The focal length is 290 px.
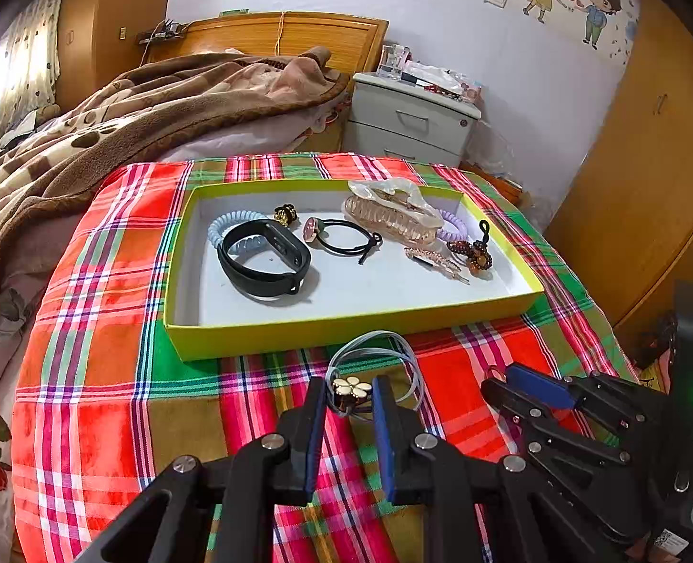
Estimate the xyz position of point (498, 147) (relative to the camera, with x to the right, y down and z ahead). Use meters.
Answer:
(0.634, -0.580, 1.026)

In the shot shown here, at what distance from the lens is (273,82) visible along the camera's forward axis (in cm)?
78.4

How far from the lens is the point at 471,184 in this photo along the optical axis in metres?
0.416

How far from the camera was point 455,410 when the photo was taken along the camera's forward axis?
0.159 metres

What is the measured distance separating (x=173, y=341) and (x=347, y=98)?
3.182 ft

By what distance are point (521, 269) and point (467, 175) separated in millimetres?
272

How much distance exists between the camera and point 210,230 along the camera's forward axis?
0.720ft

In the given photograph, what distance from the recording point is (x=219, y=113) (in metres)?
0.476

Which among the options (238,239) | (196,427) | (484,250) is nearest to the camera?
(196,427)

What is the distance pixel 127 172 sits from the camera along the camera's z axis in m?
0.268

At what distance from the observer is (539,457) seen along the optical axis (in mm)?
88

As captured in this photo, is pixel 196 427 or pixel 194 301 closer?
pixel 196 427

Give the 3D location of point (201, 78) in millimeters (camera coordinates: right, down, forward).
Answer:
(-501, -728, 752)

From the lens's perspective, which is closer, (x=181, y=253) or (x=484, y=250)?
(x=181, y=253)

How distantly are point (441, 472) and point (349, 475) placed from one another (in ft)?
0.275

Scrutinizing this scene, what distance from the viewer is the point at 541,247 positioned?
1.068 feet

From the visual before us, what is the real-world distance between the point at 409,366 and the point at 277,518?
0.118m

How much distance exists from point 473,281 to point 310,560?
0.243 meters

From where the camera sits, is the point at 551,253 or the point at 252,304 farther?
the point at 551,253

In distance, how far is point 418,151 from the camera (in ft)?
2.815

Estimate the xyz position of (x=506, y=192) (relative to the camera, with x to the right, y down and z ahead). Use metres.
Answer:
(0.666, -0.389, 1.062)

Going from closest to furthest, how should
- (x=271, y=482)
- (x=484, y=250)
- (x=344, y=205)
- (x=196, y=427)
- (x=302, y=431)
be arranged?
(x=271, y=482) < (x=302, y=431) < (x=196, y=427) < (x=484, y=250) < (x=344, y=205)

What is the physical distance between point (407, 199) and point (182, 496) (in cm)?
26.6
